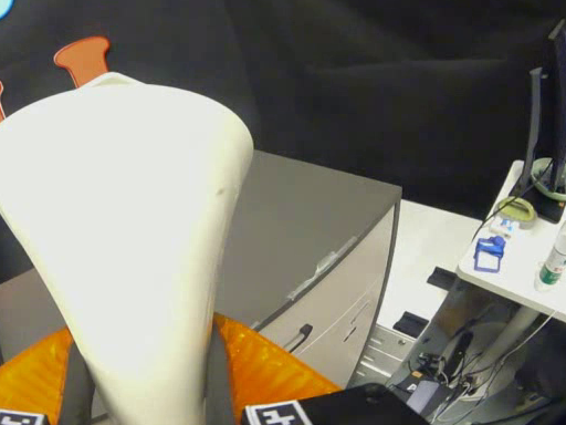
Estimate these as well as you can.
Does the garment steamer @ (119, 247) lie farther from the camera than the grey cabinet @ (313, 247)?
No

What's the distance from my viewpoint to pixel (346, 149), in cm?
Roughly 127.5 centimetres

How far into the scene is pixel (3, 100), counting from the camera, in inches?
Roughly 27.9 inches

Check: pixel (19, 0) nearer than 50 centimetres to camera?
No

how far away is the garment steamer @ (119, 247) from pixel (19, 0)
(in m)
Roughly 1.071 metres

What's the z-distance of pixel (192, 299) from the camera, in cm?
Roughly 10.6 centimetres

